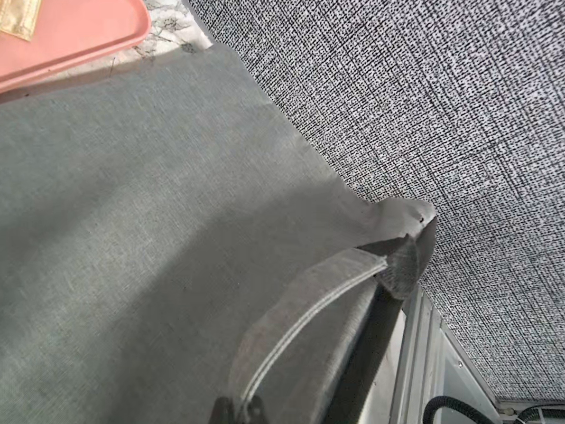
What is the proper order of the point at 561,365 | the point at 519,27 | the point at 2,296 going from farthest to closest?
the point at 561,365, the point at 519,27, the point at 2,296

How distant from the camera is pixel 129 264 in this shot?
184 mm

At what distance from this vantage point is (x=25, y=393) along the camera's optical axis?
0.123 meters

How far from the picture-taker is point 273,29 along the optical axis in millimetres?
441

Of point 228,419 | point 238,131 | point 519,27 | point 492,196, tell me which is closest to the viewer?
point 228,419

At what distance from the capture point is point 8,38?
0.197 meters

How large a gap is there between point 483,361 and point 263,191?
54.0 cm

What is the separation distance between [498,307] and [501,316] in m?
0.018

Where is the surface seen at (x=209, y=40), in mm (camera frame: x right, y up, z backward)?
(-88, 188, -376)

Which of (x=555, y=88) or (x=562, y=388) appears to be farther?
(x=562, y=388)

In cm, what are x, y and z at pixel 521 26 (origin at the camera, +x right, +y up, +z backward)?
(22.6, 16.8, -36.6)

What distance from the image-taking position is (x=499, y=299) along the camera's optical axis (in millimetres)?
534

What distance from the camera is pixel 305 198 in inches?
13.12

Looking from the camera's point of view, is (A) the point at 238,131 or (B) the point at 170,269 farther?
(A) the point at 238,131

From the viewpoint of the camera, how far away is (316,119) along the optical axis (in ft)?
1.593

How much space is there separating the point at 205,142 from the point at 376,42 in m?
0.259

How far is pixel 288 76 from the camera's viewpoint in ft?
1.531

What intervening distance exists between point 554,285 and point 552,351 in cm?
12.6

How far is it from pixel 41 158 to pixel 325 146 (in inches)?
15.43

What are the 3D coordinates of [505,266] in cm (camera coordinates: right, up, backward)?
(30.3, -7.3, -50.2)

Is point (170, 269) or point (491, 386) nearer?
point (170, 269)

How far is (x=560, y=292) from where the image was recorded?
0.495 metres

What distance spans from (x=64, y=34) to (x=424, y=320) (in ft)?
1.848
